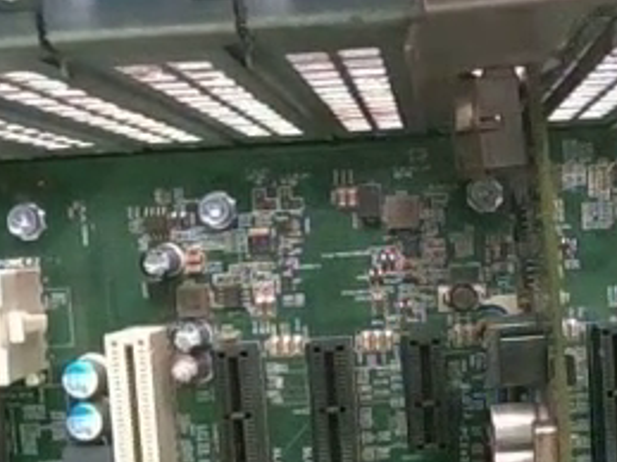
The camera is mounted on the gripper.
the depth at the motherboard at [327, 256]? About 20.9cm.
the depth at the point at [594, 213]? About 20.1cm.
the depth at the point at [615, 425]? About 19.6cm.
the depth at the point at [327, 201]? About 21.0cm.
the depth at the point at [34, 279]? About 21.4cm.
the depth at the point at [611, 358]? About 19.6cm.
